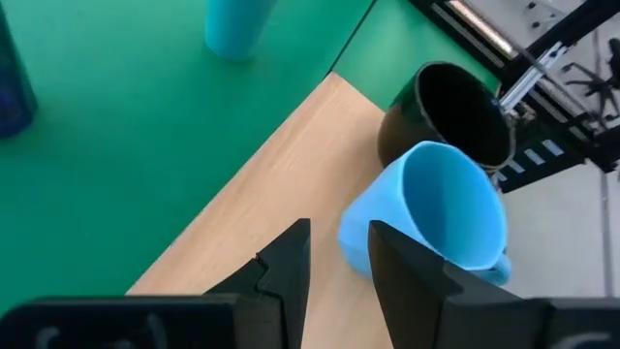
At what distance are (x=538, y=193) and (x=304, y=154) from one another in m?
1.93

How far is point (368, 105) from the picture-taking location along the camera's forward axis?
0.35 m

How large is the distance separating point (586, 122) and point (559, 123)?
0.06m

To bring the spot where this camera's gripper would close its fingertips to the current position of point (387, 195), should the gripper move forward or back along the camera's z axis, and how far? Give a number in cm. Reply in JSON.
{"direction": "forward", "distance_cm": 9.1}

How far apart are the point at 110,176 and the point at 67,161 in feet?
0.11

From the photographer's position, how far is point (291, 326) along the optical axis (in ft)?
0.22

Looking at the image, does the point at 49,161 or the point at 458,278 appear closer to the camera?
the point at 458,278

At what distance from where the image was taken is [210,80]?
1.103 feet

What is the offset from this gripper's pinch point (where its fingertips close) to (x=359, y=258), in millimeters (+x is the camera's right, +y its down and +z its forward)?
(27, 44, 136)

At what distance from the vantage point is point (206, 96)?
326mm

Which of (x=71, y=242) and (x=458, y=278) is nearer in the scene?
(x=458, y=278)

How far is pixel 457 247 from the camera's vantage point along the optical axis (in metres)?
0.22

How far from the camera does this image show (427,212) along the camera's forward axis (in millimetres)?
249

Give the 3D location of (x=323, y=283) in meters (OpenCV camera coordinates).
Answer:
(0.008, 0.082, 0.244)

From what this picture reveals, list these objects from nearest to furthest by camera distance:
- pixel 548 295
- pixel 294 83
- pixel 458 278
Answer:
pixel 458 278 → pixel 294 83 → pixel 548 295

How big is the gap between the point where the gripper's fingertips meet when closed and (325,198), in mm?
167

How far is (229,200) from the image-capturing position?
0.24 m

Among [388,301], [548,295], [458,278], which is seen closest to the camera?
[458,278]

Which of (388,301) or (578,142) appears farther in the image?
(578,142)

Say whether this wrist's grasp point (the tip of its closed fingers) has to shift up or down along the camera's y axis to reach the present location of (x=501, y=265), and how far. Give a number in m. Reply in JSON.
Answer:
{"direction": "down", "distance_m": 0.039}

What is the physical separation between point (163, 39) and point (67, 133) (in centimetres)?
14.1

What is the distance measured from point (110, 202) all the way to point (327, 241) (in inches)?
7.00

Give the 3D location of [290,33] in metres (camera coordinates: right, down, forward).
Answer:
(-0.030, -0.193, 0.418)

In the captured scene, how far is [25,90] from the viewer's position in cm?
23.4

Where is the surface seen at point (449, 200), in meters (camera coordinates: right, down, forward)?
(0.104, 0.017, 0.238)

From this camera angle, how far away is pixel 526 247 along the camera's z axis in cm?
150.7

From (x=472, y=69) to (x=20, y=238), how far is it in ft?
2.19
